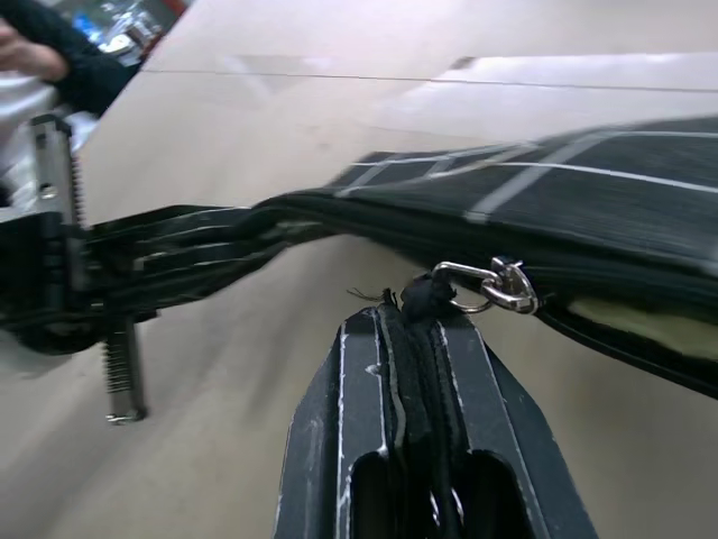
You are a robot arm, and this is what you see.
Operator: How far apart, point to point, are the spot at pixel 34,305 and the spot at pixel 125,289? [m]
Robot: 0.035
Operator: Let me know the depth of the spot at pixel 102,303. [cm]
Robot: 17.1
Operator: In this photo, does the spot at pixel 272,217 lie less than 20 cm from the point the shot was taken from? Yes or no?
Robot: yes
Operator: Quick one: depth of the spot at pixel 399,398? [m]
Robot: 0.066
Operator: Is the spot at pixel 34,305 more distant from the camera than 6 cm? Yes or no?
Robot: yes
